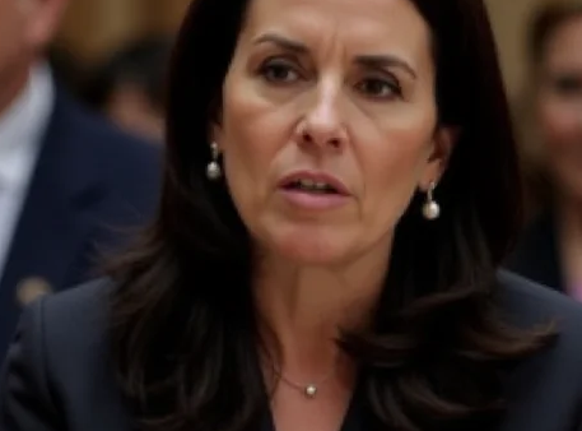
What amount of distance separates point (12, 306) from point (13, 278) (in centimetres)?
5

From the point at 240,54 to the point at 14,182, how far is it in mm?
2849

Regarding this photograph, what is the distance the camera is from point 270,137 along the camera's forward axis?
5.64 m

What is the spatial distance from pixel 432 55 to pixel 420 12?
3.1 inches

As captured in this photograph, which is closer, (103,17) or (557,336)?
(557,336)

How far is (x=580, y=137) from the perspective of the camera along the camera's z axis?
10006mm

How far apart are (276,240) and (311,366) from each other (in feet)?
1.10

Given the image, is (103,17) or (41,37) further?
(103,17)

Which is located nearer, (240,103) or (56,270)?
(240,103)

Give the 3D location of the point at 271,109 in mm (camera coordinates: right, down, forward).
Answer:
(-21, -115, 5649)

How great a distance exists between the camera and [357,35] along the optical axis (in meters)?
5.62

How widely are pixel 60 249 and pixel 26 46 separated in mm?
728

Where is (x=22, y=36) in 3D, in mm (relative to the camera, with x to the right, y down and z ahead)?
(-464, -309, 9011)

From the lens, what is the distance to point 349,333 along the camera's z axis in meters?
5.90

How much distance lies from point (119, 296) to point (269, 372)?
19 centimetres

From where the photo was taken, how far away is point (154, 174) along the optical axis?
343 inches

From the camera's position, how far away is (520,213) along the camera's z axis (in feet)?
20.0

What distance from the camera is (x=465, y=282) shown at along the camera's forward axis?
5944 mm

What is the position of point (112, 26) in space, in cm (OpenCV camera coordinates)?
(-53, -57, 1561)

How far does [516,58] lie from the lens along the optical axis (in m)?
14.7

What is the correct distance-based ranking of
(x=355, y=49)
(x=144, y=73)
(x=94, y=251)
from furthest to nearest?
(x=144, y=73), (x=94, y=251), (x=355, y=49)

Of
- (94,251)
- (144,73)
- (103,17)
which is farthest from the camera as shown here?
(103,17)

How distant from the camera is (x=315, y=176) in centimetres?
563
